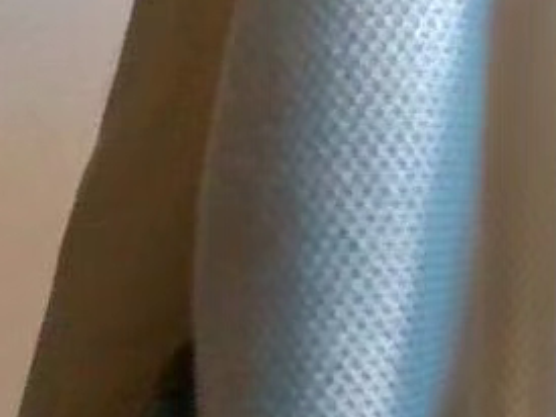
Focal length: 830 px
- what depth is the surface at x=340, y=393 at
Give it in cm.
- Approximately 5.7 centimetres.
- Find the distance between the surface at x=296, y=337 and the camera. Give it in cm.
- Approximately 5.8 centimetres.
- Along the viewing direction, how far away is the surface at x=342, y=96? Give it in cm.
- Approximately 5.9 centimetres.
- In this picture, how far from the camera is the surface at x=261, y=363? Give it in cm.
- Approximately 5.8 centimetres.
